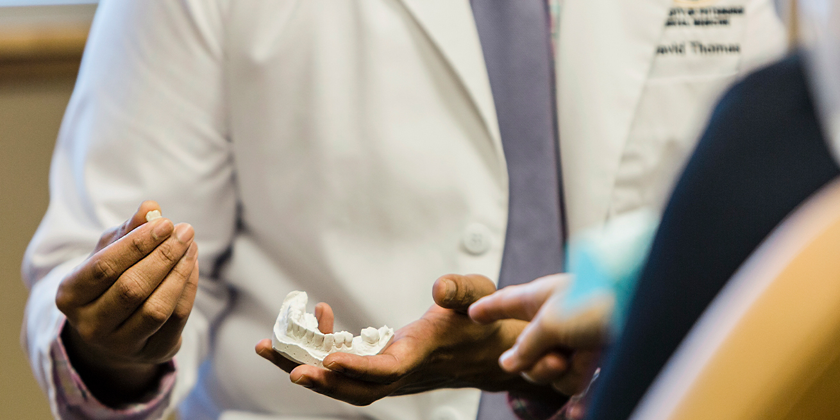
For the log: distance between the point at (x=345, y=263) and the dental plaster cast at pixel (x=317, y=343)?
23.1cm
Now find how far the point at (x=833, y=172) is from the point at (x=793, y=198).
2.0cm
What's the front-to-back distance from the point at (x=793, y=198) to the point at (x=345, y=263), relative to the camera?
36.2cm
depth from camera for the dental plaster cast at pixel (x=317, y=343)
51.0cm
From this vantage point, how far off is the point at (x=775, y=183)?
38.0cm
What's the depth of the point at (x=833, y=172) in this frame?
37.5cm
